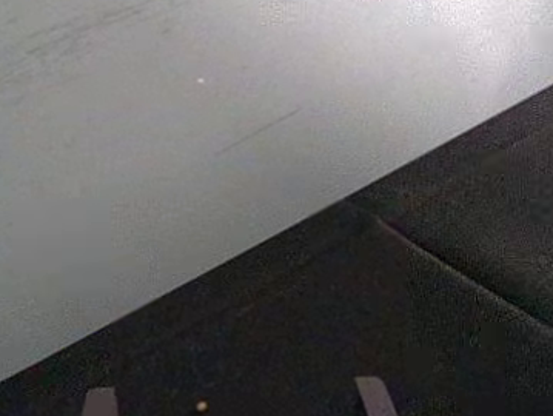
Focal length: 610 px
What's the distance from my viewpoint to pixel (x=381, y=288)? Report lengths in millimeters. About 365 mm from the camera.
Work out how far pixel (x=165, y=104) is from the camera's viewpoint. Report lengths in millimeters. I'd estimate 676 mm.
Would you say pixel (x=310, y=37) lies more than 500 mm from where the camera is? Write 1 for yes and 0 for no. 1
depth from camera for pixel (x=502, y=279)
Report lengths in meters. The camera is 0.349 m from pixel (x=502, y=279).
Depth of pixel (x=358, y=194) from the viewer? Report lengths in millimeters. 444 mm from the camera.
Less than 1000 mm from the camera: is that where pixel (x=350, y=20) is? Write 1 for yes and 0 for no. 1
